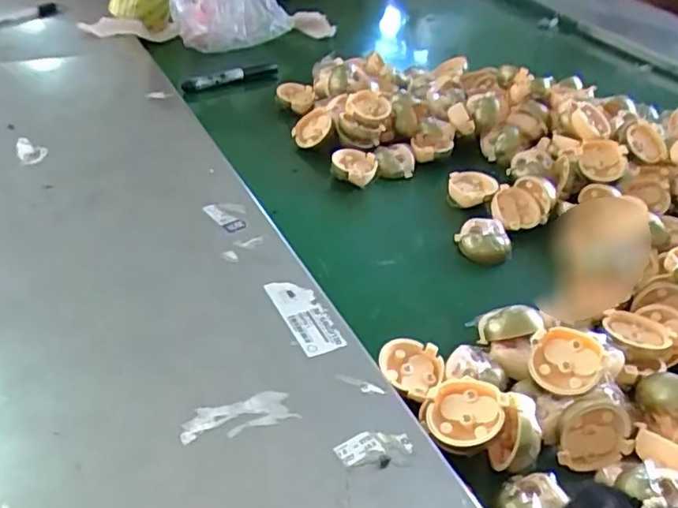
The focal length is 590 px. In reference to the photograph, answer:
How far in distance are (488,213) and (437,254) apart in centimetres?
7.5

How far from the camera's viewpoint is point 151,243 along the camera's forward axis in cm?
49.6

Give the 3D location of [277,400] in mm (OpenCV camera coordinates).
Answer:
(-39, 93, 378)

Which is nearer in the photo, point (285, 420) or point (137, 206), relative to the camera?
point (285, 420)

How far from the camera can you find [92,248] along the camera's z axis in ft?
1.60

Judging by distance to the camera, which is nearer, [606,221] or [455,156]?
[606,221]

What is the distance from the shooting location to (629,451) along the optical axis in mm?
390

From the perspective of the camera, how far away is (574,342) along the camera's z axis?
0.42 m

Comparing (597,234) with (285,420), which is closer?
(285,420)

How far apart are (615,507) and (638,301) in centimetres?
22.1

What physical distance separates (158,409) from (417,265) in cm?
27.4

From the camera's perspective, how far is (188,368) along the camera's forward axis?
0.39 m

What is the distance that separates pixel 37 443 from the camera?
0.34 meters

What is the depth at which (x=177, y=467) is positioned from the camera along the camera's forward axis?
1.114 feet

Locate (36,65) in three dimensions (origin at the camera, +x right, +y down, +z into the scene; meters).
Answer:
(-0.433, -0.269, 0.849)

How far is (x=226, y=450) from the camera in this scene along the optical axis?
351mm

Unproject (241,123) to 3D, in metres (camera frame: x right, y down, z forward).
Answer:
(-0.150, -0.200, 0.910)

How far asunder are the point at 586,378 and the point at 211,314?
0.876 feet

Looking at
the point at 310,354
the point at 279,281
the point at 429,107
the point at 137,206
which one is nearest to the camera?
the point at 310,354

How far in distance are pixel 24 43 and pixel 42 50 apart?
0.097 ft

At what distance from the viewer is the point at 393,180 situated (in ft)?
2.12

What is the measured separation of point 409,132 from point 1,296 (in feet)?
1.50

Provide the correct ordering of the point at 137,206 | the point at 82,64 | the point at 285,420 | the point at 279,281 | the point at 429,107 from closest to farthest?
the point at 285,420 < the point at 279,281 < the point at 137,206 < the point at 429,107 < the point at 82,64
